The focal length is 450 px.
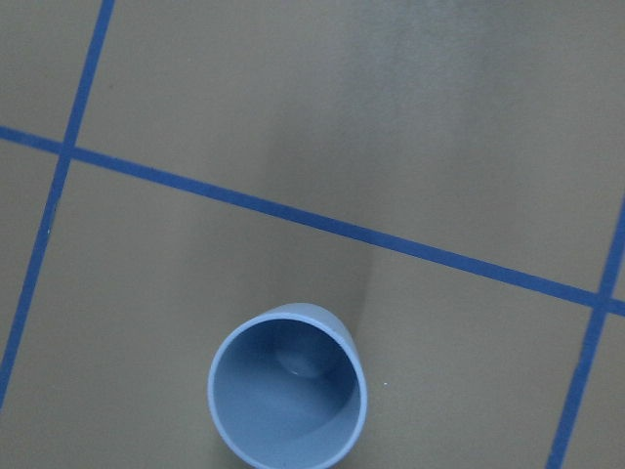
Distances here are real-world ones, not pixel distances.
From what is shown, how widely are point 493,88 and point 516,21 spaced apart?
0.164 ft

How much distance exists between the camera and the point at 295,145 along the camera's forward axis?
334 millimetres

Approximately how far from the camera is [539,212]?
319mm

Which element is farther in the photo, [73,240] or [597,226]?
[73,240]

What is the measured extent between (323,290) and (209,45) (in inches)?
8.02

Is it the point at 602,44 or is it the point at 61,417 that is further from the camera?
the point at 61,417

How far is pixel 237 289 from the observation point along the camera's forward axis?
1.109 ft

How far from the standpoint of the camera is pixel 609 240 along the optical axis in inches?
12.39

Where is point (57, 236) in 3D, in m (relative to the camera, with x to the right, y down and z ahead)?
(-0.199, 0.003, 0.350)

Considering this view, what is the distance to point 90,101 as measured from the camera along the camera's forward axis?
34.8 cm

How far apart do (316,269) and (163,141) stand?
0.152 meters

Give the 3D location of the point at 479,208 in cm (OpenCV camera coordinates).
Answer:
(12.0, -1.7, 32.3)

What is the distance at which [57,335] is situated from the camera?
1.151 feet

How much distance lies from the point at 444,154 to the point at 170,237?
21.3 centimetres

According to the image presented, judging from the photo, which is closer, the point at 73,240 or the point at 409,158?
the point at 409,158

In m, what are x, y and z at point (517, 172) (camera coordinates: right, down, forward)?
(0.145, -0.043, 0.320)

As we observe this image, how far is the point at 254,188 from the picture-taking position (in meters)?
0.337

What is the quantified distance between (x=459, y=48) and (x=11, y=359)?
1.365ft

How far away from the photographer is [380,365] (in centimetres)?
32.9

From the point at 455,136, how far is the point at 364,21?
0.107m

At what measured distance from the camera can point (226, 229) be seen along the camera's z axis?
339 millimetres
